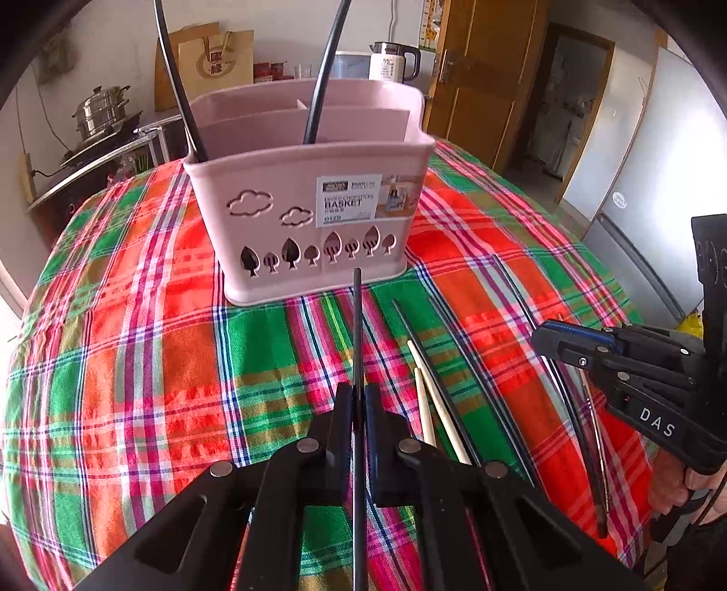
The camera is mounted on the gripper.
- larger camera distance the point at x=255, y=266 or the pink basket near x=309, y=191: the point at x=255, y=266
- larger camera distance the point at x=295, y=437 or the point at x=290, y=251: the point at x=290, y=251
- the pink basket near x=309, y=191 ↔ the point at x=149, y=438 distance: 17.7 centimetres
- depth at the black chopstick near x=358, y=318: 15.5 centimetres
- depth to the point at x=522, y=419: 15.6 centimetres
